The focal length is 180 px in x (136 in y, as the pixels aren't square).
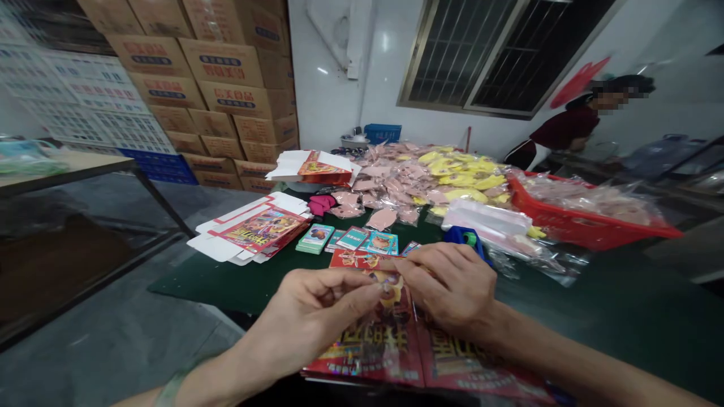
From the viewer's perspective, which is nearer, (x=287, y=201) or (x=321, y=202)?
(x=287, y=201)

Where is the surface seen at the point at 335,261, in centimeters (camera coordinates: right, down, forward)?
(-2.9, 10.4, 24.4)

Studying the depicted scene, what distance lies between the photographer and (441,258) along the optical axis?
14.7cm

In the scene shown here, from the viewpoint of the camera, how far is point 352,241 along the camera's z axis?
1.407 ft

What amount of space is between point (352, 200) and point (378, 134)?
113.3 centimetres

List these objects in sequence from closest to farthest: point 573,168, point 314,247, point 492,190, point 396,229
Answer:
point 314,247, point 396,229, point 492,190, point 573,168

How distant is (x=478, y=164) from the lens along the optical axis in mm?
800

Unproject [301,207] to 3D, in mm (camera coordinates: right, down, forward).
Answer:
(-150, 11, 490)

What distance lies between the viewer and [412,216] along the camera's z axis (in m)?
0.588

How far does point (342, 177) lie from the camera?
59.5 cm

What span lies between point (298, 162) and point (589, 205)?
907 mm

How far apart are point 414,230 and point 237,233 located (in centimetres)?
46.8

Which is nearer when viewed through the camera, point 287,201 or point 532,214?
point 287,201

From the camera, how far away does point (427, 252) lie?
0.152 m

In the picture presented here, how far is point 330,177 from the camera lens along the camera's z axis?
58.7 centimetres

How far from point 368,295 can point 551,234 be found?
711mm

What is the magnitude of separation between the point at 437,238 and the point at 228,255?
1.795ft

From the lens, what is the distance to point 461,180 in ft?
2.577

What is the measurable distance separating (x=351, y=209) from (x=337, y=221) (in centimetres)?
8.3

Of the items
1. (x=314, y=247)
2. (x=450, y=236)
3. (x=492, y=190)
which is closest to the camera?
(x=314, y=247)

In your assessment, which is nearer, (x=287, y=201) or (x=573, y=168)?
(x=287, y=201)

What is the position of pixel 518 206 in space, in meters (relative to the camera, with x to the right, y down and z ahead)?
(0.565, 0.010, 0.624)

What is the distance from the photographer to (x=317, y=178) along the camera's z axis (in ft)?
1.905
